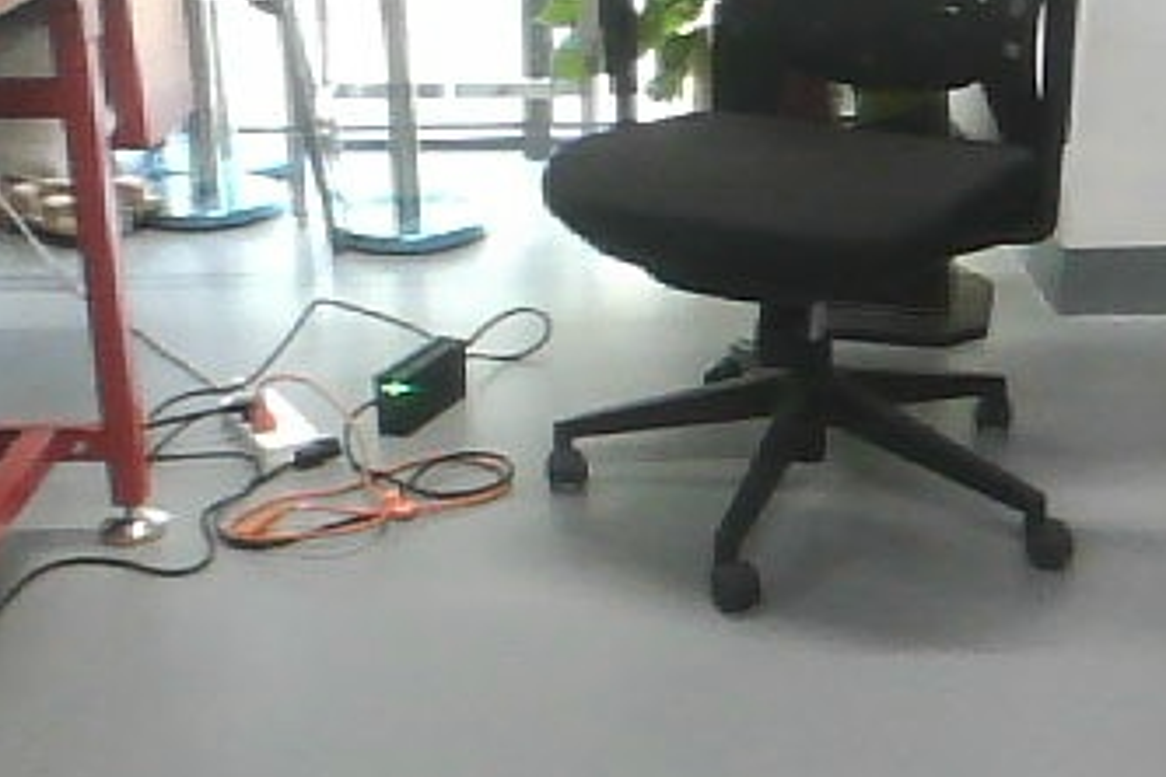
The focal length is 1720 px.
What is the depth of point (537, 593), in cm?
201.7
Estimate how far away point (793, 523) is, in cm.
221.7
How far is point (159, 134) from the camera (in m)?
2.171
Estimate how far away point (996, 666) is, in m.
1.846
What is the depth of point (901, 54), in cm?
213.8
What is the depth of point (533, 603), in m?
2.000
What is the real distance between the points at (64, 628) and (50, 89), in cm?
61.6
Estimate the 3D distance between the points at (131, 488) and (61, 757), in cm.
46.3
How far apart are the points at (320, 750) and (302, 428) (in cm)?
79.3
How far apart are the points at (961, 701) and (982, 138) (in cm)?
73.8
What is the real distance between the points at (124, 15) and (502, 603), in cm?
86.3
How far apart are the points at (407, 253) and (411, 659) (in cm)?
148.6
